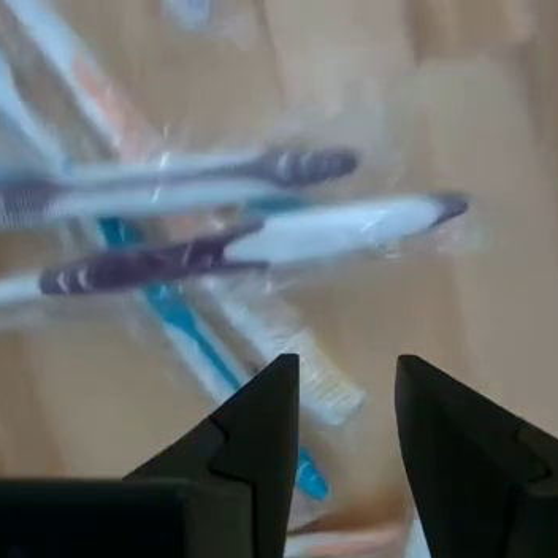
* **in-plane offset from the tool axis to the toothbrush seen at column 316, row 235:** 6 mm to the left, 18 mm up.
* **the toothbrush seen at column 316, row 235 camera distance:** 147 mm.
